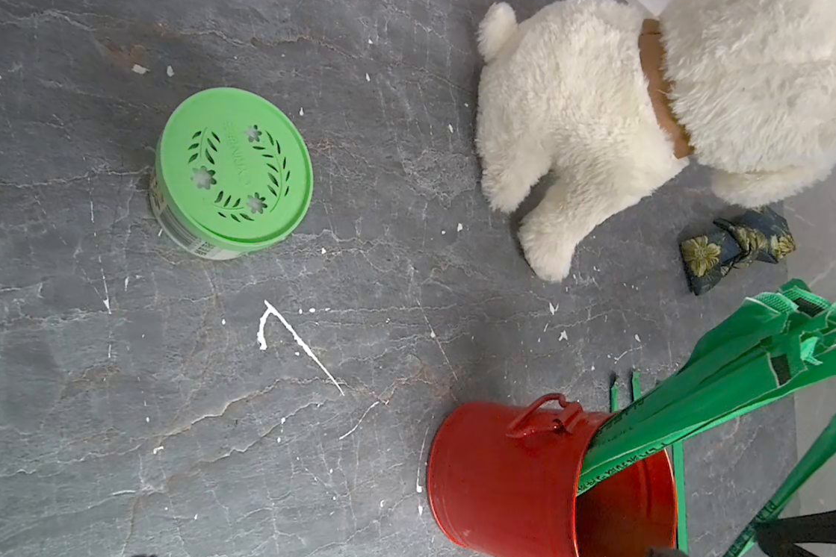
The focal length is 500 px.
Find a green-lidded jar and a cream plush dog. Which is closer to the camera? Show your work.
Green-lidded jar: pixel (233, 184), depth ≈ 22.0 cm
Cream plush dog: pixel (751, 82), depth ≈ 26.9 cm
Comparison: 22.0 < 26.9
Closer to the camera: green-lidded jar
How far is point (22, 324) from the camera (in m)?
0.213
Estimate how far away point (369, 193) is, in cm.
32.0
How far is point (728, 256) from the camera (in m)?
0.551
